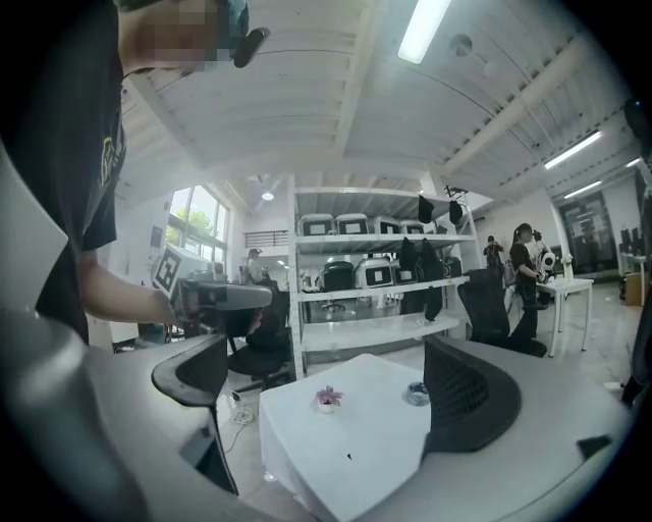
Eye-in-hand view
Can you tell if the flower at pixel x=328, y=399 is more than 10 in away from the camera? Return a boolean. True
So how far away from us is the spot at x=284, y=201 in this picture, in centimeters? About 546.1 cm from the camera.
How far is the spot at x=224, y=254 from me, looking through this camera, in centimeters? Its depth is about 497.6 cm.
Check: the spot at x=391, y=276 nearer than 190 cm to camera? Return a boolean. True
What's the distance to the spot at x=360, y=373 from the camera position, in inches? That's 24.3 in.
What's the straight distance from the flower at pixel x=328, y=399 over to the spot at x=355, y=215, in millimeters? I get 1216 mm.
